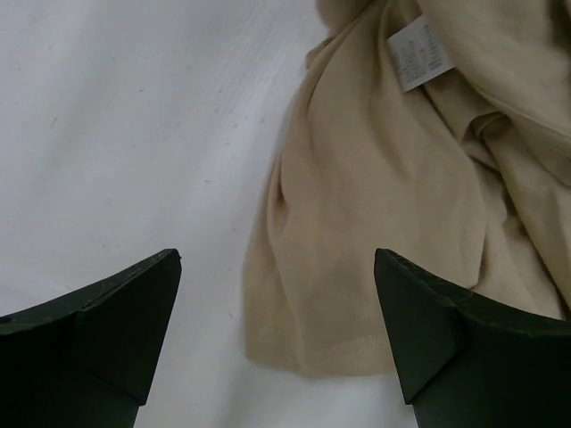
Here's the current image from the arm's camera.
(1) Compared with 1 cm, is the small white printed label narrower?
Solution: no
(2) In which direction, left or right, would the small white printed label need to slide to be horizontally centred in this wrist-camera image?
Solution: left
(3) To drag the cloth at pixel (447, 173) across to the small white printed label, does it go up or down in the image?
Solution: up
